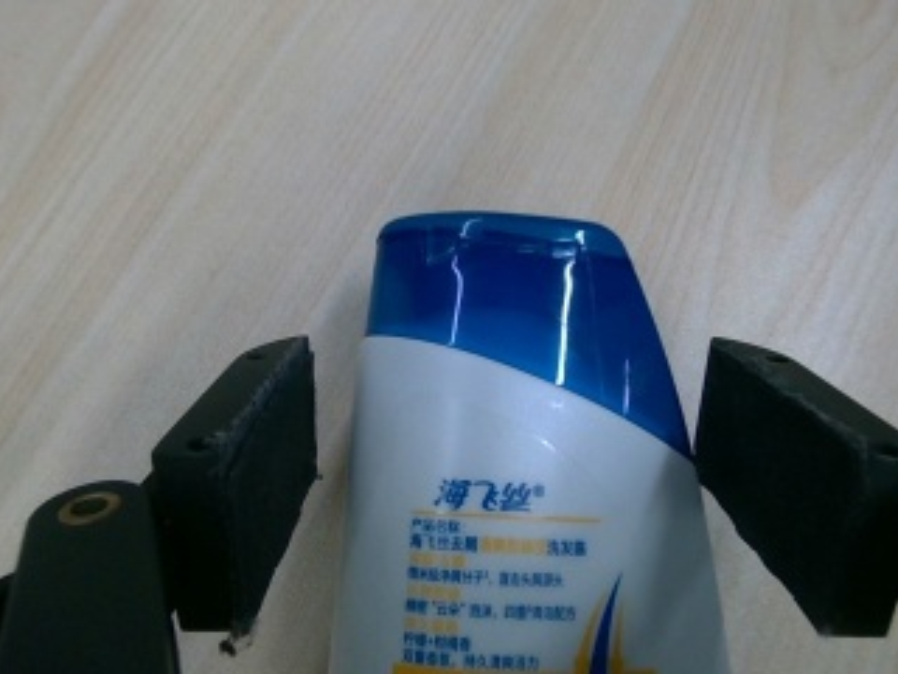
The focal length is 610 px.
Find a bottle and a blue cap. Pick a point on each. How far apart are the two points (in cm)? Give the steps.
Bottle: at (531, 568), depth ≈ 7.9 cm
Blue cap: at (506, 287), depth ≈ 9.0 cm
Offset in the image plane ≈ 3.7 cm
Depth offset = 9.0 − 7.9 = 1.1 cm
Straight-line distance = √(offset in the image plane² + depth offset²) = √(3.7² + 1.1²) = 3.9 cm
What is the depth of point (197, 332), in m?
0.124
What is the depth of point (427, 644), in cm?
7.7
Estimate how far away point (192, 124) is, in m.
0.136
